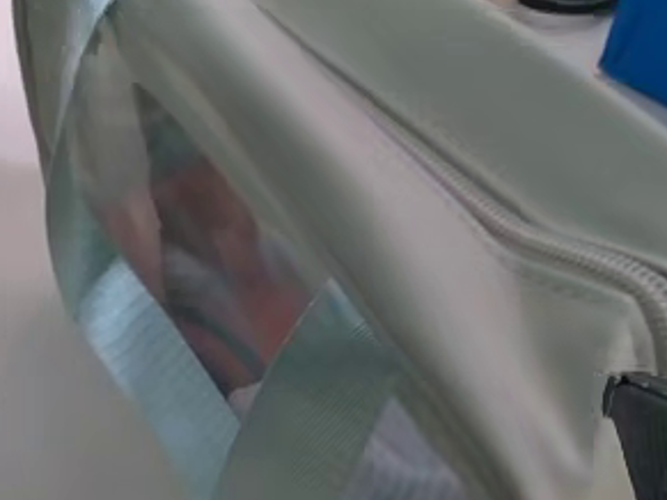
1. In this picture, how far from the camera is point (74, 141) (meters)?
about 0.269 m
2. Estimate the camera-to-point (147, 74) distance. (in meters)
about 0.215 m
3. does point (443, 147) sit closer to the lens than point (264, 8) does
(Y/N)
Y
